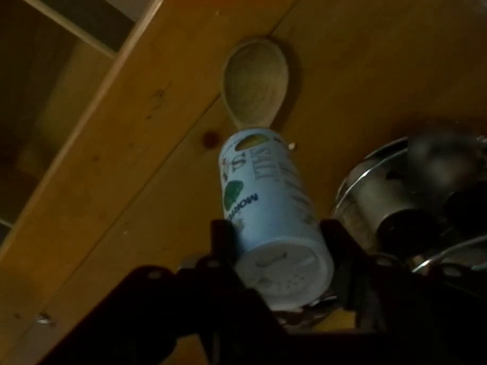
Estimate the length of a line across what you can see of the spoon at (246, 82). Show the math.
Physical size ≈ 5.6 cm
Endpoints: (222, 84), (288, 80)
Apparent size = √((288 − 222)² + (84 − 80)²) = 66 px
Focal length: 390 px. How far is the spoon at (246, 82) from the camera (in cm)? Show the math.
Distance from the camera = focal length × physical size ÷ apparent size = 390 × 5.6 ÷ 66 = 33.1 cm
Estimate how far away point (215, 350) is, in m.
0.10
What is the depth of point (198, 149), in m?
0.38
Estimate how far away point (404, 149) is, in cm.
34.9
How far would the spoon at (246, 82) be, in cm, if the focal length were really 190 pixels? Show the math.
Distance from the camera = focal length × physical size ÷ apparent size = 190 × 5.6 ÷ 66 = 16.1 cm
